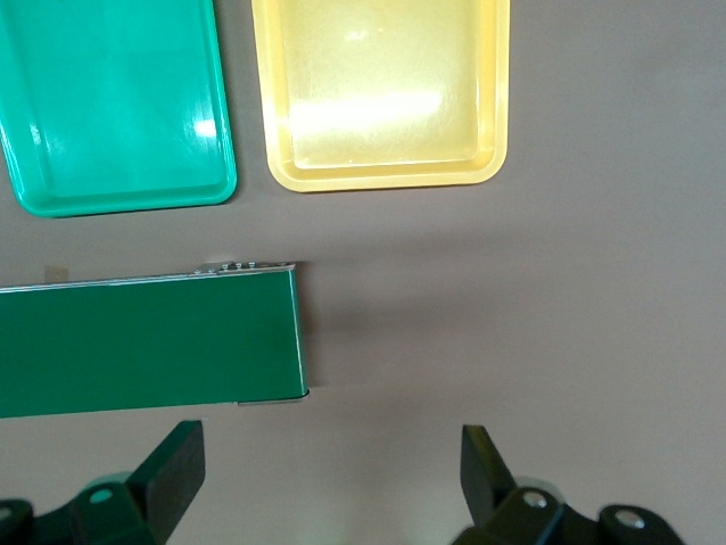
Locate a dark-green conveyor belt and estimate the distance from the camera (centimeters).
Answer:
(148, 341), 49.0 cm
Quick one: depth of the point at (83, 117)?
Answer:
Roughly 50.2 cm
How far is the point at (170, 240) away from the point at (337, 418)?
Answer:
Roughly 31.4 cm
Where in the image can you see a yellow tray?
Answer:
(379, 91)
